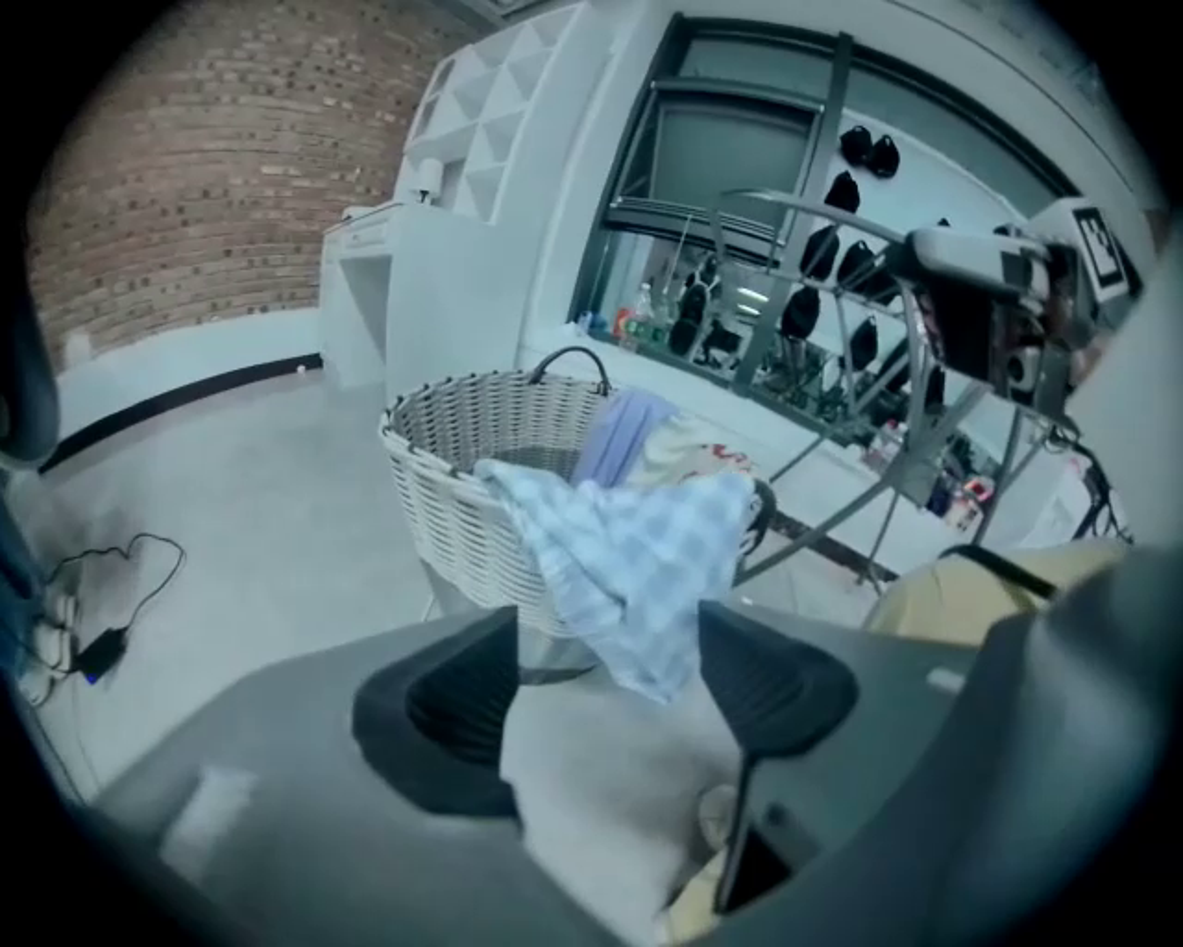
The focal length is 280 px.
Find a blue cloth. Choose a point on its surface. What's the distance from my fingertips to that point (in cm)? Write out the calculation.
Where the fingertips would meet: at (624, 594), depth: about 11.0 cm
Blue cloth: at (621, 426), depth: about 46.7 cm
Ahead = object depth - fingertip depth = 46.7 - 11.0 = 35.7 cm
Right of the fingertips: about 2.0 cm
Down from the fingertips: about -12.1 cm
Distance = sqrt(ahead^2 + right^2 + down^2) = sqrt(35.7^2 + 2.0^2 + (-12.1)^2) = 37.7 cm
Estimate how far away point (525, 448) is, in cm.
46.0
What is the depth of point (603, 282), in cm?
138.3
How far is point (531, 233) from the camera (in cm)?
89.1
